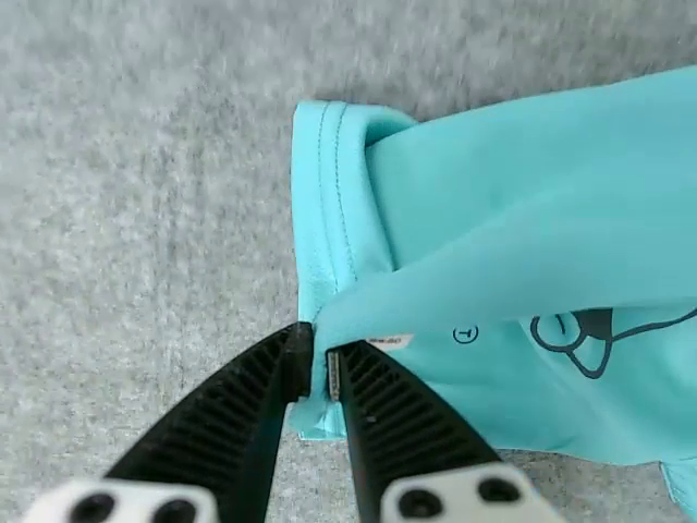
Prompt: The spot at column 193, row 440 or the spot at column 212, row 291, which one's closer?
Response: The spot at column 193, row 440

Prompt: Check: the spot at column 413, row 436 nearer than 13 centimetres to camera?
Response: Yes

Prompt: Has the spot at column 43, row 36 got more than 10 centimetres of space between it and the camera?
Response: Yes

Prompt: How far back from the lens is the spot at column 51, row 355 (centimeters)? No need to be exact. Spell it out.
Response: Twenty-three centimetres

